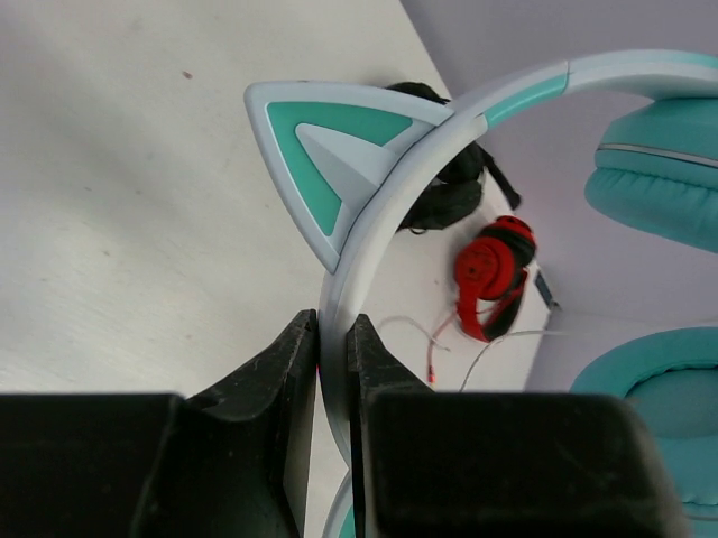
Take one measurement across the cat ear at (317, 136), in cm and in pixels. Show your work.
True size ~ 4.2 cm
Edge pixels: (250, 86), (381, 184)
Size in the image = sqrt((381 - 250)**2 + (184 - 86)**2) = 164 px
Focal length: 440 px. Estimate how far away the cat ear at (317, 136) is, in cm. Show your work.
Distance from the camera = focal length * true size / size in the image = 440 * 4.2 / 164 = 11.3 cm
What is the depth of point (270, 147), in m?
0.117
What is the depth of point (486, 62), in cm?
54.7
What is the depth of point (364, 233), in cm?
12.0
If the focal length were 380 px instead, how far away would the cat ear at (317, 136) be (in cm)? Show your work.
Distance from the camera = focal length * true size / size in the image = 380 * 4.2 / 164 = 9.7 cm
